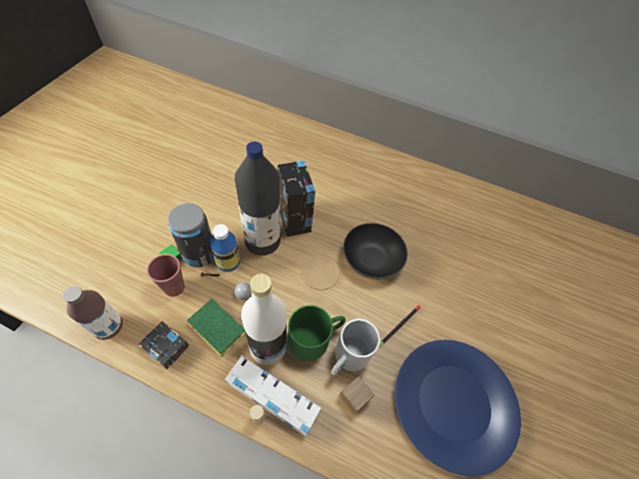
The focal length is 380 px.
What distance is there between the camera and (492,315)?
88.5 centimetres

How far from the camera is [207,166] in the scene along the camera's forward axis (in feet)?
3.51

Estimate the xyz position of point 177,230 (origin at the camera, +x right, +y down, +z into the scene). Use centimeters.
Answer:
(-28.6, -1.9, 76.8)

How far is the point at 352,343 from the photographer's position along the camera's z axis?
0.82 meters

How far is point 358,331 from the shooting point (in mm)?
796

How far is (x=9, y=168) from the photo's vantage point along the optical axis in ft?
3.32

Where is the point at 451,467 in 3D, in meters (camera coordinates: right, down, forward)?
(0.242, 0.417, 0.697)

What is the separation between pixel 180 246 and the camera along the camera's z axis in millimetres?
822

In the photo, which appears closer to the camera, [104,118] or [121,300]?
[121,300]

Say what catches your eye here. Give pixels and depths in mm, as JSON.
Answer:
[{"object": "mug", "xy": [356, 342], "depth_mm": 822}, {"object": "jar", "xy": [191, 235], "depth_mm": 783}, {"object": "bowl", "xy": [374, 250], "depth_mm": 953}]

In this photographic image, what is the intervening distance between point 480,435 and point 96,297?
77.7cm

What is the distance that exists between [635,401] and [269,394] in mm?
765

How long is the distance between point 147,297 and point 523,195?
1034 mm

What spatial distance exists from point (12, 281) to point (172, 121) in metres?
0.60

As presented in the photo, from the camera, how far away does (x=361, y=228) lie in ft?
3.11

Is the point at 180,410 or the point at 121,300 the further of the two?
the point at 180,410

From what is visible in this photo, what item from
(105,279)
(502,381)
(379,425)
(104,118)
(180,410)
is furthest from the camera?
(180,410)

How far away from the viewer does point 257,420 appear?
682 mm
